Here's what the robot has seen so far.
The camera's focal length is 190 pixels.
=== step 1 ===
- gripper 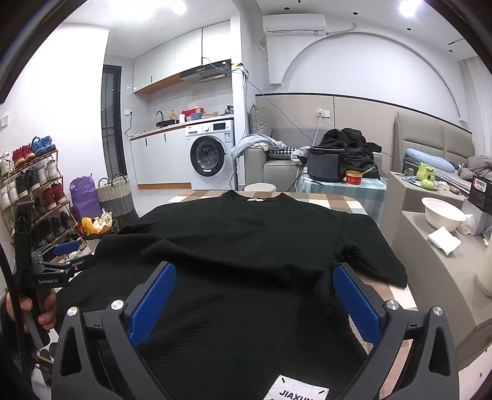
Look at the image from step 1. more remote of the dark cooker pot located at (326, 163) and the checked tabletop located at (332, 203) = dark cooker pot
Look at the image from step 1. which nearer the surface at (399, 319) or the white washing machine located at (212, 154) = surface at (399, 319)
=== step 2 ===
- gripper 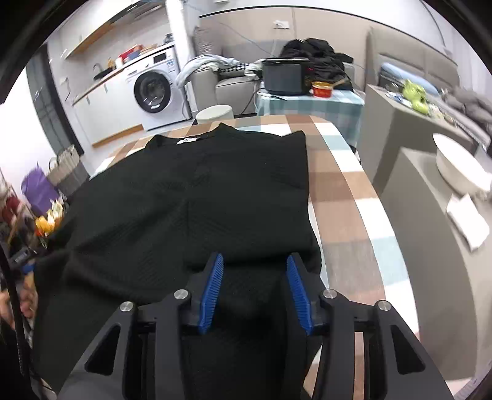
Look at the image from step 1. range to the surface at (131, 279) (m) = 0.289
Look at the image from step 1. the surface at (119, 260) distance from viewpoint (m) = 0.320
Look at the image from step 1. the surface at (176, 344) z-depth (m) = 0.177
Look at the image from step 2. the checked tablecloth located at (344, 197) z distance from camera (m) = 0.274
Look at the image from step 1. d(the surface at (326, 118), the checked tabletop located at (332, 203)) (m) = 2.453
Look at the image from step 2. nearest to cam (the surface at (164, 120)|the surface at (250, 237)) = surface at (250, 237)
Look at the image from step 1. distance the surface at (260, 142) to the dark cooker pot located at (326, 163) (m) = 0.953
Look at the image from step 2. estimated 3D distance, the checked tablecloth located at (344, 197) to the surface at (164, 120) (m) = 2.417
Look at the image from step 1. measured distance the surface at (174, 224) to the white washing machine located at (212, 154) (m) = 2.051
